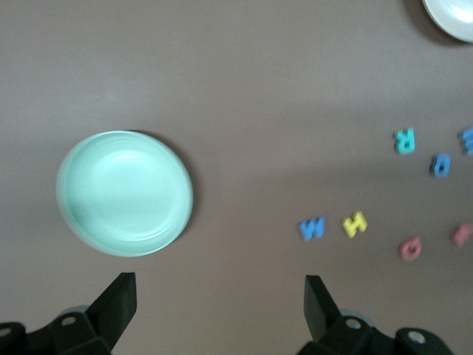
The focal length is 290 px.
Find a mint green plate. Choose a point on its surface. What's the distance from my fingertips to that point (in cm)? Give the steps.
Where the fingertips would meet: at (220, 289), depth ≈ 16.4 cm
Mint green plate: at (123, 186), depth ≈ 45.1 cm
Forward = object depth - fingertip depth = 45.1 - 16.4 = 28.7 cm
Right of the fingertips ≈ -17.1 cm
Down from the fingertips ≈ -5.3 cm
Distance = √(forward² + right² + down²) = √(28.7² + (-17.1)² + (-5.3)²) = 33.8 cm
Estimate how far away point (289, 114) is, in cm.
43.4
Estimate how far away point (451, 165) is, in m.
0.460
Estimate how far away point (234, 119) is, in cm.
43.4
